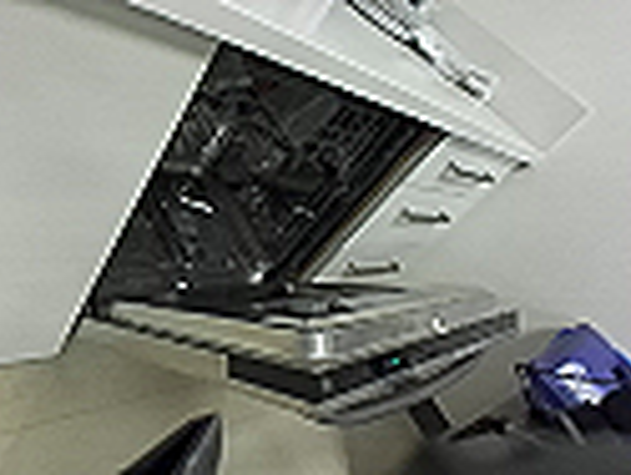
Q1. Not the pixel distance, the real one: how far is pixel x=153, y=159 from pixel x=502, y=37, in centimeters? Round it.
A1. 129 centimeters

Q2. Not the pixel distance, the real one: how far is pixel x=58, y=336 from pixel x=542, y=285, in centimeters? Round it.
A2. 122 centimeters

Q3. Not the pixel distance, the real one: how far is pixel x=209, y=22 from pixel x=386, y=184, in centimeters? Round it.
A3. 55 centimeters

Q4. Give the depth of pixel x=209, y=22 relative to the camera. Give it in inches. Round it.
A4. 20 inches

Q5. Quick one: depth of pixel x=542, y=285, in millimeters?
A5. 1335 millimeters

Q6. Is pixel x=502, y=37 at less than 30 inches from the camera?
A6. no

